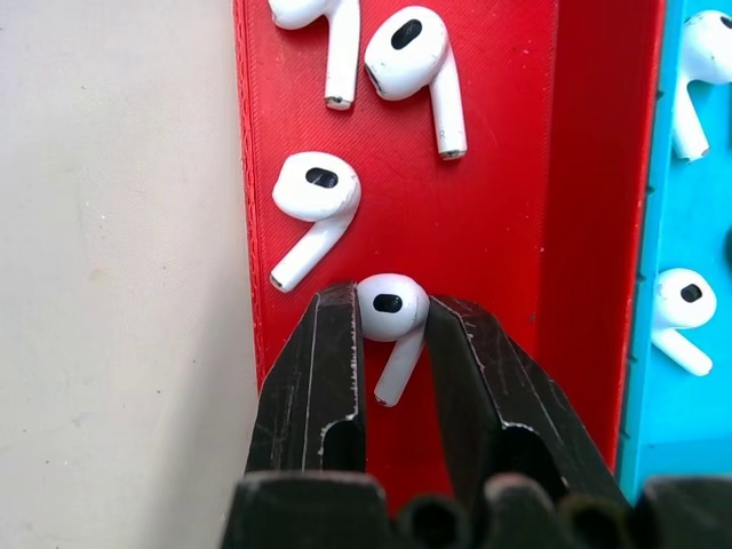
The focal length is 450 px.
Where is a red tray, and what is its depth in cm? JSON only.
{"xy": [522, 228], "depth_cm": 12.0}
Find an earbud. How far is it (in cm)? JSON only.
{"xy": [410, 56], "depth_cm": 9.6}
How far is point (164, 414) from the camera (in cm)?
12.6
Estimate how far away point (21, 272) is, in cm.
11.6
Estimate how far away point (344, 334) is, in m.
0.075
